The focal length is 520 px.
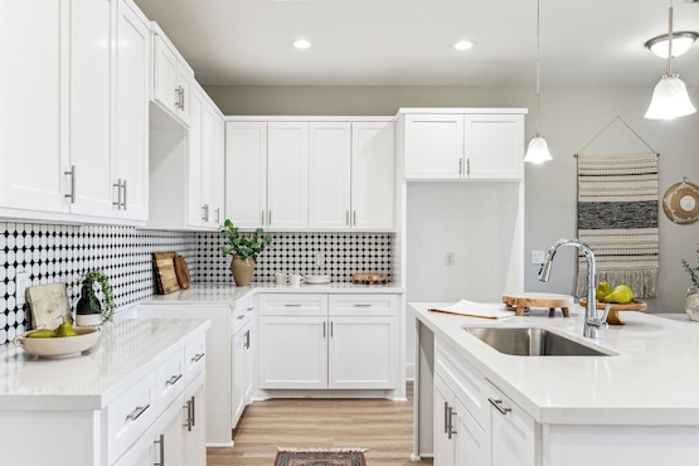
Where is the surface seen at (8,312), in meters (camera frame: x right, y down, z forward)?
(-1.23, 0.29, 1.81)

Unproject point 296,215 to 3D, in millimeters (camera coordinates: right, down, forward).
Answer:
(-439, -139, 4265)

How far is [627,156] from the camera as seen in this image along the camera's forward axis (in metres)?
4.69

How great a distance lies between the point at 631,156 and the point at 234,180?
3.47m

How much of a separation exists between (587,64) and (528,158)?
1.57 metres

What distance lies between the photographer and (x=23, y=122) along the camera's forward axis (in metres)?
1.40

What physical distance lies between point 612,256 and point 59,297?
4.32m

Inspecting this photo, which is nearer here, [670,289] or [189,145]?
[189,145]

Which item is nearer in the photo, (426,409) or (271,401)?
(426,409)

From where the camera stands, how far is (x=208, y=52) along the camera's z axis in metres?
3.71

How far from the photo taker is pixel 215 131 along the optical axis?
3.92 metres

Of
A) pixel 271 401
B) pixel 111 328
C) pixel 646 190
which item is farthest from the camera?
pixel 646 190

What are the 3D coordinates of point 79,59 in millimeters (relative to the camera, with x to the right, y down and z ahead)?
(-908, -583, 1723)

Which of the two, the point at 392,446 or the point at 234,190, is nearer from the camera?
the point at 392,446

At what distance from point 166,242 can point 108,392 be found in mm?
2648

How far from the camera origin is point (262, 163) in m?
4.26

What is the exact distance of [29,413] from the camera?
122 centimetres

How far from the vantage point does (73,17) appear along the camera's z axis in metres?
1.69

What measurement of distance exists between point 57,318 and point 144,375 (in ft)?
2.76

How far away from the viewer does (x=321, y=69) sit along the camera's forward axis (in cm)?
415

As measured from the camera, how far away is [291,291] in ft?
13.0

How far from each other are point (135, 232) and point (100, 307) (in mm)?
977

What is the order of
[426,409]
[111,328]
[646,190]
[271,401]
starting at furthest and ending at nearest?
[646,190] → [271,401] → [426,409] → [111,328]
